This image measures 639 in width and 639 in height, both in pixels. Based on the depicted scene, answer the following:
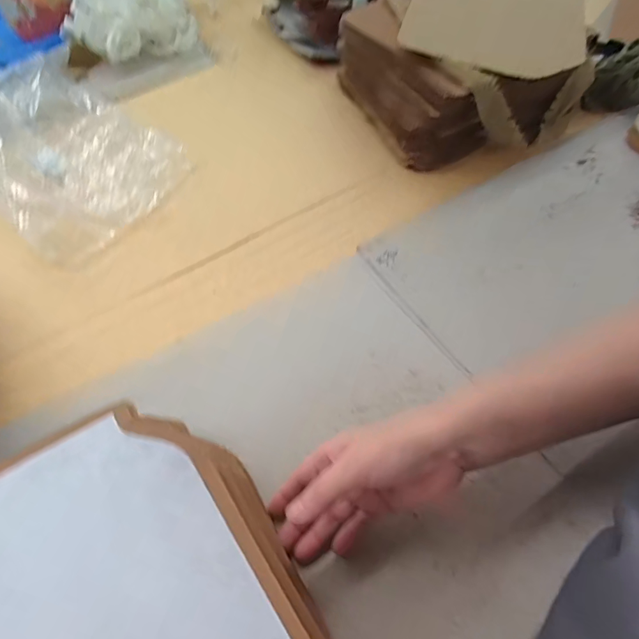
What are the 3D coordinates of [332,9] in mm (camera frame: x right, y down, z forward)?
(18, -447, 620)

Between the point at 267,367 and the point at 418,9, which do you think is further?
the point at 418,9

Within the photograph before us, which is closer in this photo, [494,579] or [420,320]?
[494,579]

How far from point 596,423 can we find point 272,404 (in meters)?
0.27

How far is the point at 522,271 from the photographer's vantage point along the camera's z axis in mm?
487

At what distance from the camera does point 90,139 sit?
0.58 m

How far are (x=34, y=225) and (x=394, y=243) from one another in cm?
42.0

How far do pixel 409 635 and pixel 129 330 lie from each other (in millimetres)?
378

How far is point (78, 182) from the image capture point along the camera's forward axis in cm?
53.6

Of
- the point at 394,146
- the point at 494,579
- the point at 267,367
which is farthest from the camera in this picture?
the point at 394,146

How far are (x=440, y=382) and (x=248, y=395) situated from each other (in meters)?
0.19

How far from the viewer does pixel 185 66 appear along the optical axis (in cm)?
68.7

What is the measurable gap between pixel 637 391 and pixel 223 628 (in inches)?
12.09

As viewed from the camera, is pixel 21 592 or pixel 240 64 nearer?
pixel 21 592

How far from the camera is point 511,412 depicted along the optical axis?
0.954 ft

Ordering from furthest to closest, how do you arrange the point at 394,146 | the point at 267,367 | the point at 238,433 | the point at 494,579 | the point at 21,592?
the point at 394,146 → the point at 267,367 → the point at 238,433 → the point at 494,579 → the point at 21,592

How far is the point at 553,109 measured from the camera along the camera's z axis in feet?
1.88

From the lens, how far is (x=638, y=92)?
62.4 centimetres

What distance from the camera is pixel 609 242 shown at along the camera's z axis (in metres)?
0.51

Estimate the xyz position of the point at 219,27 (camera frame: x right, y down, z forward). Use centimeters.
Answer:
(-17.7, -51.3, 74.7)

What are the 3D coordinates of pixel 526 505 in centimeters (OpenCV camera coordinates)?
(17.2, 15.5, 35.2)

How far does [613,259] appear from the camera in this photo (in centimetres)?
48.9

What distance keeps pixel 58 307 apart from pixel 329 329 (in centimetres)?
30.6
